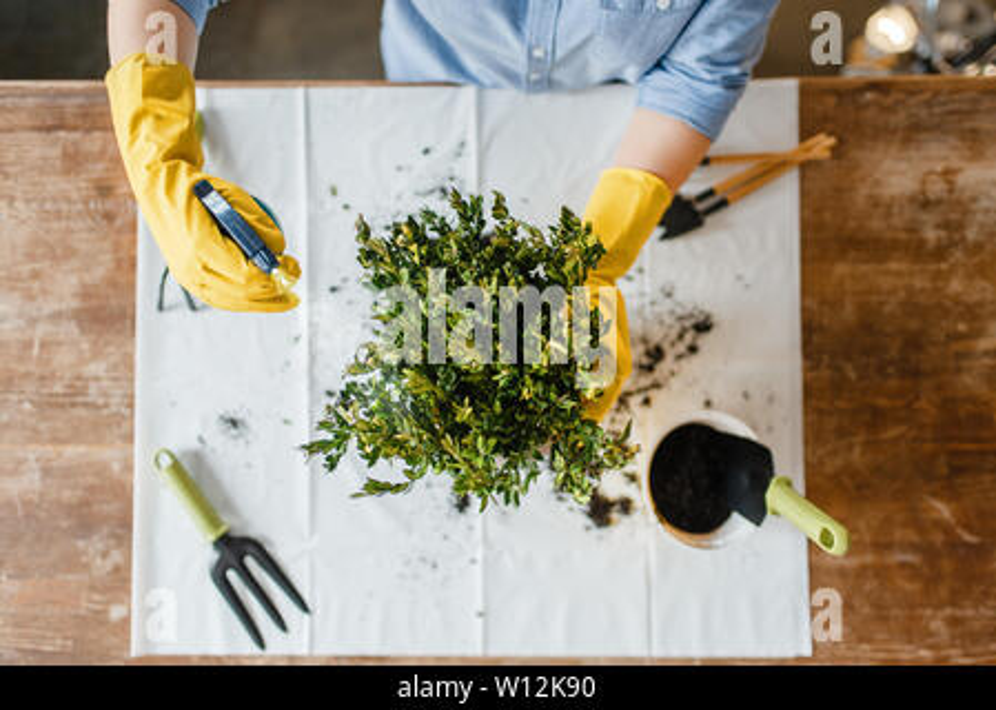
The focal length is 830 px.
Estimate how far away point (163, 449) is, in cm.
109.1
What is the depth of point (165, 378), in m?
1.112
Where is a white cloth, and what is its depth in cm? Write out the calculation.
Location: (424, 535)
Endpoints: (138, 389), (797, 402)
Span in the image = √((797 − 138)² + (402 − 389)²) = 659 px
True span ≈ 88.0 cm
Depth = focal length × true span / span in the image = 830 × 88.0 / 659 = 110.8 cm
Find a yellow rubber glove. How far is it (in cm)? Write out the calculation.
Location: (171, 189)
Endpoints: (120, 63), (251, 309)
Span in the image = √((251 − 120)² + (309 − 63)²) = 279 px
True span ≈ 33.0 cm
Depth = focal length × true span / span in the image = 830 × 33.0 / 279 = 98.2 cm
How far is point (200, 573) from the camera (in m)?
1.101
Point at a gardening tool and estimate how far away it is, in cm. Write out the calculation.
Location: (229, 551)
Endpoints: (160, 449), (285, 631)
Span in the image = √((285 − 160)² + (631 − 449)²) = 221 px
True span ≈ 28.7 cm
Depth = focal length × true span / span in the image = 830 × 28.7 / 221 = 107.8 cm
